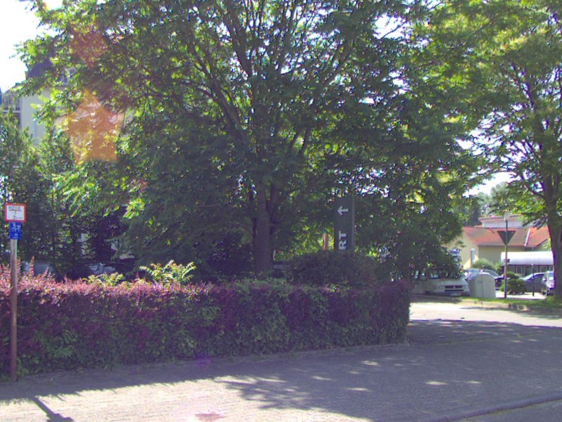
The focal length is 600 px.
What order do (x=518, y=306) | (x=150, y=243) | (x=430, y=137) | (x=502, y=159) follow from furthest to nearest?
(x=502, y=159)
(x=518, y=306)
(x=150, y=243)
(x=430, y=137)

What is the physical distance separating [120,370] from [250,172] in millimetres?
6156

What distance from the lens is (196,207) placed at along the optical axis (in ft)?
47.4

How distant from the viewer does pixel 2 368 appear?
668 centimetres

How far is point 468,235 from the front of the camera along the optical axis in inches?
3035

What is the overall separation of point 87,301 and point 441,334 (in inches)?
324

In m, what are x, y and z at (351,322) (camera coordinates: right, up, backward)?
(1.21, -1.92, -11.11)

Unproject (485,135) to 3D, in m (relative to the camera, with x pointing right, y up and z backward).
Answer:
(6.98, 2.46, -23.23)

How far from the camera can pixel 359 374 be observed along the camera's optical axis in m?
8.63

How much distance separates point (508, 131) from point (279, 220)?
10.2m

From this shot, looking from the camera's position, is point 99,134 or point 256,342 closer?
point 256,342

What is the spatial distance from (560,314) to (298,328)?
12430 mm

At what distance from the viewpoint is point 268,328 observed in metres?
9.64

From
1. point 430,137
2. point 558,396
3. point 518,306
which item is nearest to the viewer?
point 558,396

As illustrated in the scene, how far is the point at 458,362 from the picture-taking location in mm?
10081

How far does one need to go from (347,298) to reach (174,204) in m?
4.65

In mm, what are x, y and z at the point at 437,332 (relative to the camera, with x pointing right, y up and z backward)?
(3225, -2485, -13415)

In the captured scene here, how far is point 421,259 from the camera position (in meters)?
30.9

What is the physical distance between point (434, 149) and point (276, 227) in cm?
403

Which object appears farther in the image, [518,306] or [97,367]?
[518,306]

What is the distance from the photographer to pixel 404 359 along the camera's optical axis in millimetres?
9863

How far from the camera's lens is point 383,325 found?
1168cm

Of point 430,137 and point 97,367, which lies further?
point 430,137
